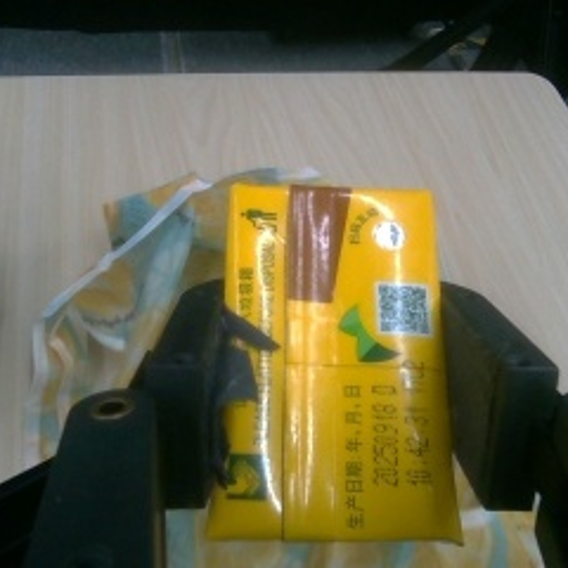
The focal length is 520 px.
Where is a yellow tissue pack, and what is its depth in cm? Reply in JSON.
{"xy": [339, 462], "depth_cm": 8.4}
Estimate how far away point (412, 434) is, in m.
0.09
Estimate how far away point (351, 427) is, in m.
0.09
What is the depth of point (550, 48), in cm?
118.2
